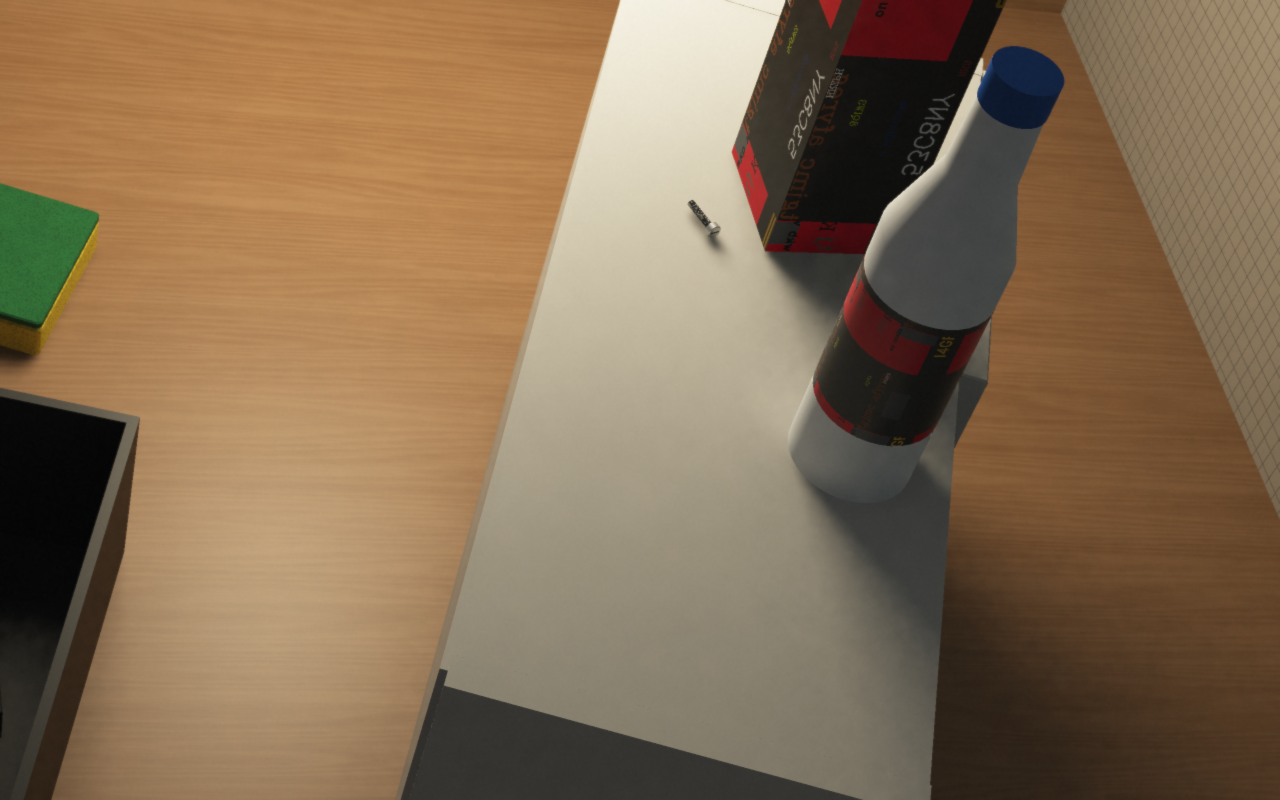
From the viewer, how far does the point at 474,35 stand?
1.714 metres

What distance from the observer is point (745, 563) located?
0.981 metres

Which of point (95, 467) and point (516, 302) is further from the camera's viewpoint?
point (516, 302)

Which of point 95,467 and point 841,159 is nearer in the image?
point 841,159

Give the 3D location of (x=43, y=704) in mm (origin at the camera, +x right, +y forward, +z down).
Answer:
(-290, 1091, 148)

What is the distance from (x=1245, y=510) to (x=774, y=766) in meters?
0.753

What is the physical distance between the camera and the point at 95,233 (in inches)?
57.19

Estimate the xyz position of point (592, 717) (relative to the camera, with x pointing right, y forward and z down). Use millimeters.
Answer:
(-19, 905, 128)

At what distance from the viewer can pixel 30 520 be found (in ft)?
4.224

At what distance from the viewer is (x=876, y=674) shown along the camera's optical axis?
37.64 inches

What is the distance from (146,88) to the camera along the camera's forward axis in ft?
5.202

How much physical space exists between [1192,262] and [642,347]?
2.519 feet

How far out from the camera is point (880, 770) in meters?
0.922

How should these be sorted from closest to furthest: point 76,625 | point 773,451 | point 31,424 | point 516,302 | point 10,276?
point 773,451 → point 76,625 → point 31,424 → point 10,276 → point 516,302

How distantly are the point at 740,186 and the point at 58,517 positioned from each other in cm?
44.3

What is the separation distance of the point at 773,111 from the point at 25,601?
20.16 inches

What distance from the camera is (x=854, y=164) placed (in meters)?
1.087
